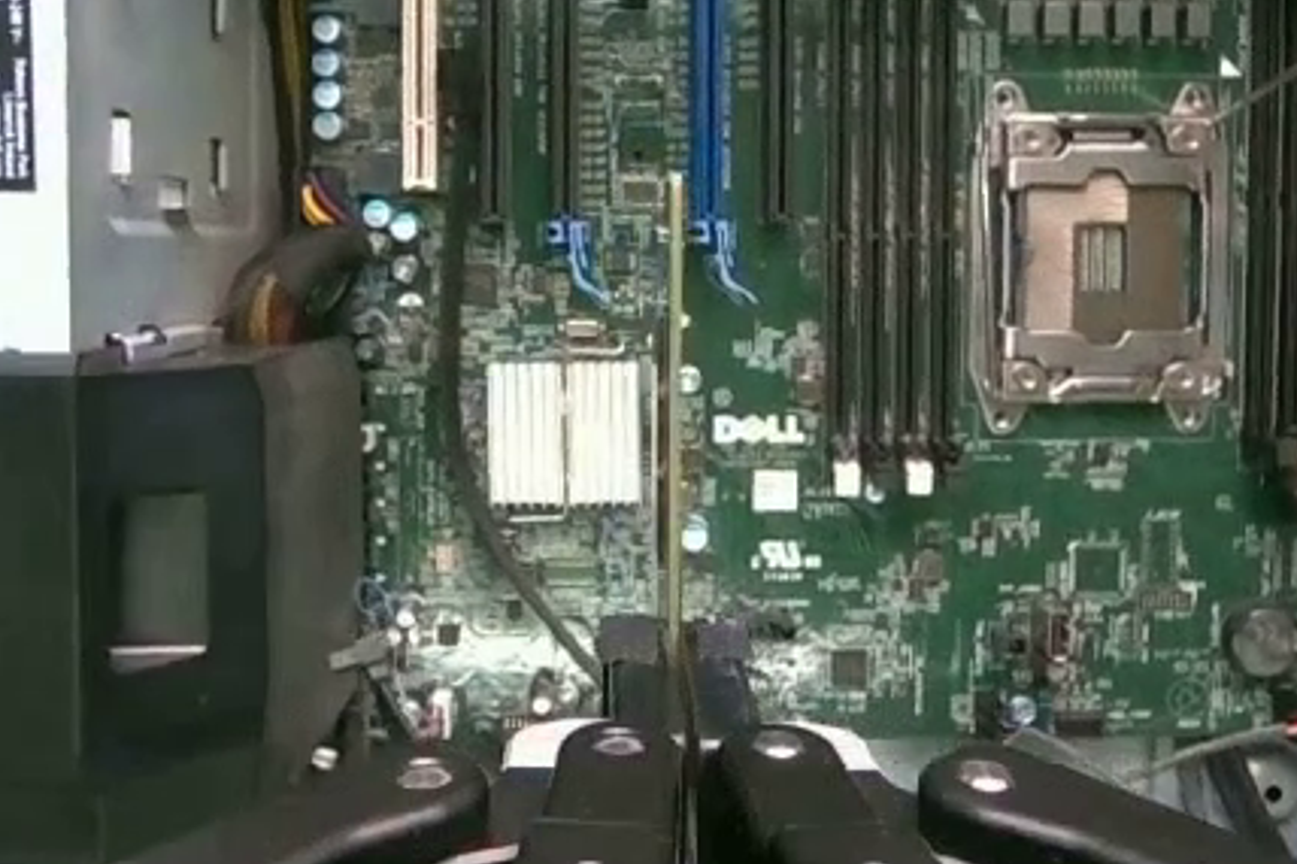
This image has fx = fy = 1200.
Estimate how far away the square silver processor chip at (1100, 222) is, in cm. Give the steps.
Actual size ≈ 8.3 cm
Edge pixels: (1100, 116), (1100, 401)
Size in the image = 401 - 116 = 285 px
Distance = focal length × actual size / size in the image = 1200 × 8.3 / 285 = 34.9 cm
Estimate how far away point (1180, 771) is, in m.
0.372
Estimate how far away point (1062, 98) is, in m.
0.349
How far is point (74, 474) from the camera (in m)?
0.203
